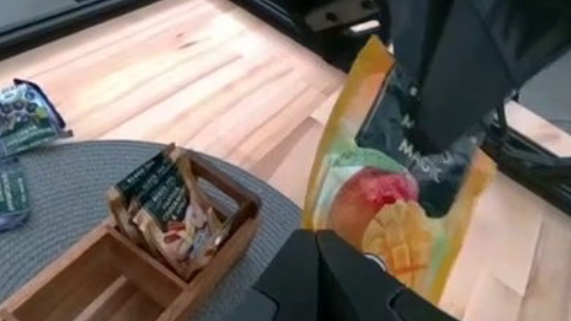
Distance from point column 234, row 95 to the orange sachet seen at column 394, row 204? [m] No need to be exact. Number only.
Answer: 0.41
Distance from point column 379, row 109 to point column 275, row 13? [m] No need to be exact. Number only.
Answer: 0.54
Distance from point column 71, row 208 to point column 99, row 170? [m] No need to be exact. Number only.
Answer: 0.04
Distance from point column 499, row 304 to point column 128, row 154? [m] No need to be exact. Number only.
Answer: 0.36
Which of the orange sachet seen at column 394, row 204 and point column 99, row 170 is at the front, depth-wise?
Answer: orange sachet seen at column 394, row 204
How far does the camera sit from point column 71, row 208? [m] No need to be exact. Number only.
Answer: 0.36
